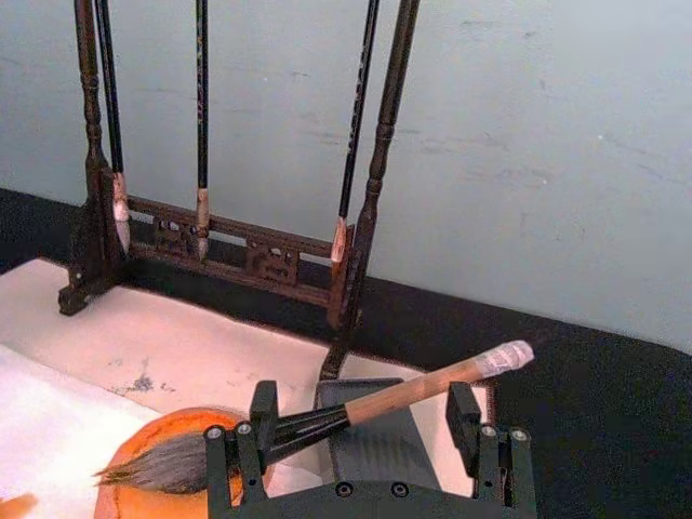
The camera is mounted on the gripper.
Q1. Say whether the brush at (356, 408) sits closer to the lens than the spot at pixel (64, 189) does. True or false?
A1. True.

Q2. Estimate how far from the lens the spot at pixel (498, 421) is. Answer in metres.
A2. Roughly 0.344 m.

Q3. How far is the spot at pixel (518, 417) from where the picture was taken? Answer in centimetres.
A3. Roughly 35.1 cm.

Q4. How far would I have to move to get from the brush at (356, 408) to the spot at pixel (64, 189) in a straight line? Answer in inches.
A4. Roughly 22.9 in.

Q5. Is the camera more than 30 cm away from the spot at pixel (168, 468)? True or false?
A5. False.

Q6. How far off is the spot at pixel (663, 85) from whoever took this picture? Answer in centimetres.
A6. Roughly 38.0 cm.

